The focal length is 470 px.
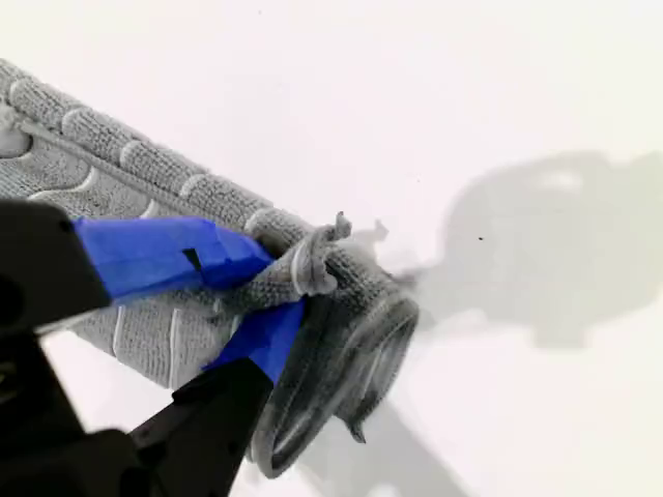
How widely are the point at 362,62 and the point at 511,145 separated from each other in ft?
0.164

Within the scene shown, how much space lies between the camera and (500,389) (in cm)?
16.8

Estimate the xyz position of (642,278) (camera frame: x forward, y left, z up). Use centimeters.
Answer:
(13.7, -9.0, -0.9)

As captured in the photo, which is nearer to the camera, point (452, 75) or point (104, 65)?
point (452, 75)

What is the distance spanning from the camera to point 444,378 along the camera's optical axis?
17.4 centimetres

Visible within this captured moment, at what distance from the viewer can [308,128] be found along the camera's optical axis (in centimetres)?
15.4

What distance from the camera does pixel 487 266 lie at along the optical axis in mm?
151

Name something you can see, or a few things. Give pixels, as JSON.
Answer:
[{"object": "towel", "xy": [136, 176]}]

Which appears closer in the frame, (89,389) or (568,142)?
(568,142)

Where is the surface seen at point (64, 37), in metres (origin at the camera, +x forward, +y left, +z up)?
(0.173, 0.100, 0.078)

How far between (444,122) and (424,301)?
0.062m

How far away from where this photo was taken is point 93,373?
24.1cm

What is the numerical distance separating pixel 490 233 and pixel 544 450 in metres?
0.088

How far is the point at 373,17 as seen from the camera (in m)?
0.134

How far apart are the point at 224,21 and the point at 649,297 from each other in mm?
155

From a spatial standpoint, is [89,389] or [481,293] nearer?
[481,293]

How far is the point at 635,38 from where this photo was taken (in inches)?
4.52

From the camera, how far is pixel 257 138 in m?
0.162
